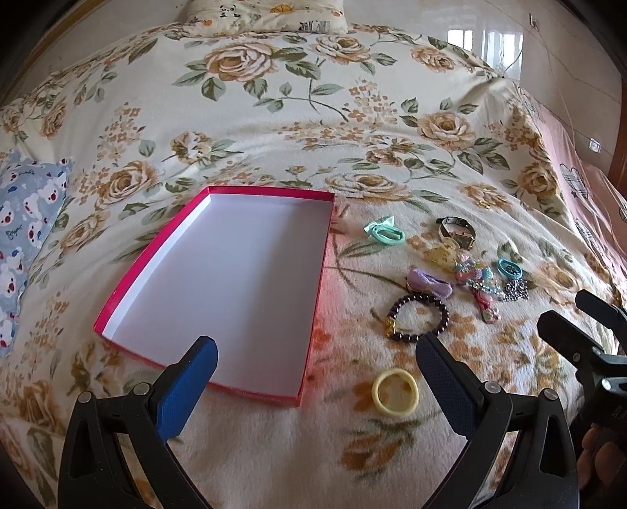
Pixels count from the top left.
the spot at pixel (397, 288) z distance from camera - 24.3 cm
est. distance the spot at pixel (178, 181) to the spot at pixel (497, 341) - 59.9 cm
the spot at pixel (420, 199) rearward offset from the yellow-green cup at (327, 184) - can't see any yellow-green cup
range to the purple clip - 22.5 cm
shallow red box (x, y) - (220, 282)
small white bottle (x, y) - not visible
